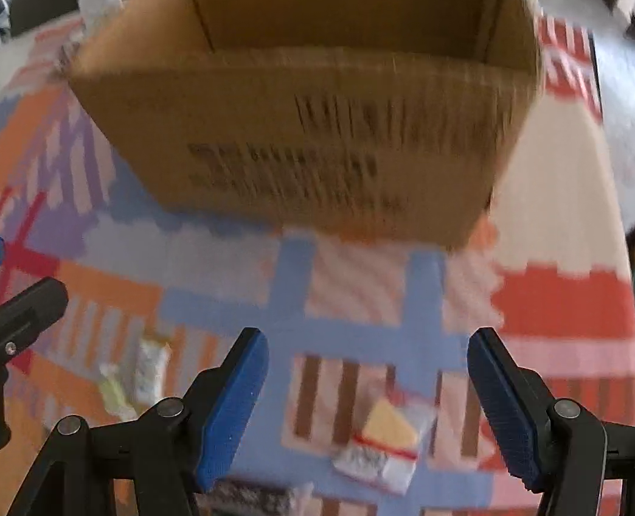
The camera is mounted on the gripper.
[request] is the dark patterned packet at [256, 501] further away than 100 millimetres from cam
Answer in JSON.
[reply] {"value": true}
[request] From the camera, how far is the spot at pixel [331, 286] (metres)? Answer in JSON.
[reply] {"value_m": 0.244}
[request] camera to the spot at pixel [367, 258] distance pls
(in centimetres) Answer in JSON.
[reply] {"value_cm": 24.8}
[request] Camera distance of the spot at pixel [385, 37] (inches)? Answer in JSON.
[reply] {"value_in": 9.6}
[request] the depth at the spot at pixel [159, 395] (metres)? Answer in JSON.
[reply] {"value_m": 0.223}
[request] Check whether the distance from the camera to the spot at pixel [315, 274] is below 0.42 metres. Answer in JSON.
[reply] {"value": true}
